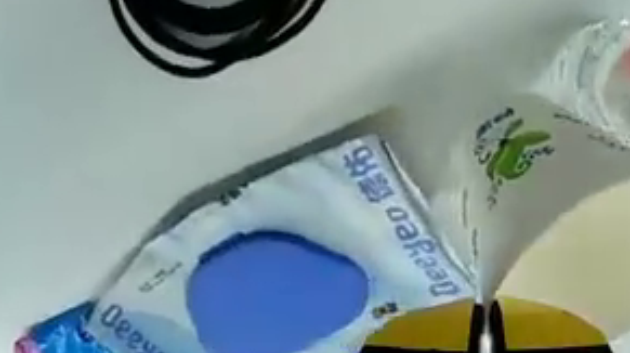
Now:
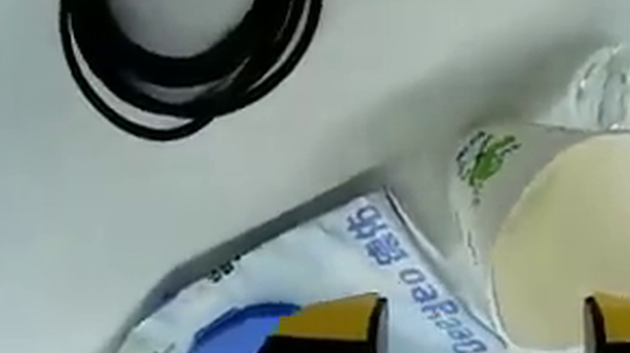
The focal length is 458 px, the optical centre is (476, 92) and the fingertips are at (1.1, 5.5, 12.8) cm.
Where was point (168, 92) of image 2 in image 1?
[198, 38]
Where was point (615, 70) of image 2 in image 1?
[593, 42]
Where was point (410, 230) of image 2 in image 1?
[398, 172]
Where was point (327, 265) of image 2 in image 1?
[329, 199]
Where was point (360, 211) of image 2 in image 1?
[355, 151]
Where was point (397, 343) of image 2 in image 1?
[380, 280]
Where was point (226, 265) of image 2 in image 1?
[234, 190]
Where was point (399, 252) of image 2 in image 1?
[387, 190]
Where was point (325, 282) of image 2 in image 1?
[322, 214]
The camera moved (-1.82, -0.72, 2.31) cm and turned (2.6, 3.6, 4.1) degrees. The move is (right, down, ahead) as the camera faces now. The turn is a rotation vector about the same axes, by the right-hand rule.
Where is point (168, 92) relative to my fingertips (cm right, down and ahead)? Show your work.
In image 1: (198, 38)
Lens distortion: too large to triangulate
Depth by eye ≈ 14.9 cm
Right of the camera ≈ -12.0 cm
Down from the camera ≈ 0.0 cm
From the fingertips = (right, down, depth) − fingertips = (-12.0, 0.0, 14.9) − (1.1, 5.5, 12.8) = (-13.1, -5.5, 2.1) cm
Between the fingers? no
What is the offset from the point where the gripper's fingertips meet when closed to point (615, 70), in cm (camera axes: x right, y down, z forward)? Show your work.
In image 1: (593, 42)
Lens distortion: small
With the camera's turn undone = (593, 42) rotated by (-2.6, -3.6, -4.1) degrees = (559, 56)
Shift in x = 559 − 615 = -56 px
Pixels from centre = 559 − 476 = 83 px
Depth = (focal length × move right − pixels from centre × move ahead) ÷ shift = (458 × (-1.82) − 83 × 2.31) ÷ (-56) = (-833.56 − 191.73) ÷ (-56) = -1025.29 ÷ (-56) = 18.3 cm
Right of the camera ≈ 5.8 cm
Down from the camera ≈ -0.9 cm
From the fingertips = (right, down, depth) − fingertips = (5.8, -0.9, 18.3) − (1.1, 5.5, 12.8) = (4.7, -6.4, 5.5) cm
Between the fingers? no
